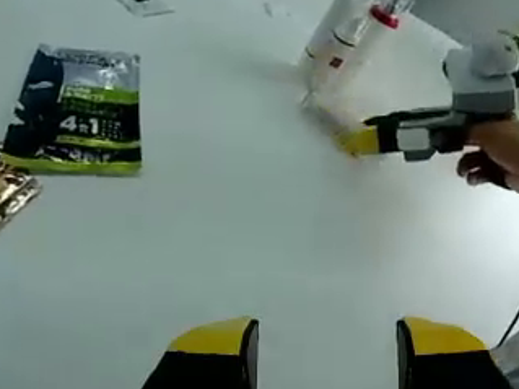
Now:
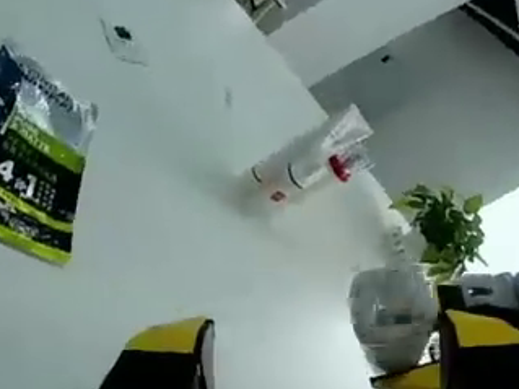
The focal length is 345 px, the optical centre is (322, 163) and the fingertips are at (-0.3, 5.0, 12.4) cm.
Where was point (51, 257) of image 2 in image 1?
[125, 171]
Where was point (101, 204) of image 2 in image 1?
[162, 121]
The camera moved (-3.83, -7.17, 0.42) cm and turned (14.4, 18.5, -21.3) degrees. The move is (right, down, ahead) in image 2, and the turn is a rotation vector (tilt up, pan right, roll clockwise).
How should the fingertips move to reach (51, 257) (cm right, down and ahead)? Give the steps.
In image 1: (125, 171)
Lens distortion: too large to triangulate
Depth ≈ 16.1 cm
Right of the camera ≈ -17.1 cm
Down from the camera ≈ 6.0 cm
From the fingertips = (right, down, depth) - fingertips = (-17.1, 6.0, 16.1) - (-0.3, 5.0, 12.4) = (-16.8, 1.0, 3.7) cm
Would the fingertips close on that exact spot? no
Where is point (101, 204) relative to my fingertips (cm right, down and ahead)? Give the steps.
In image 1: (162, 121)
Lens distortion: too large to triangulate
Depth ≈ 22.8 cm
Right of the camera ≈ -17.3 cm
Down from the camera ≈ 3.2 cm
From the fingertips = (right, down, depth) - fingertips = (-17.3, 3.2, 22.8) - (-0.3, 5.0, 12.4) = (-17.0, -1.8, 10.4) cm
Would the fingertips close on that exact spot? no
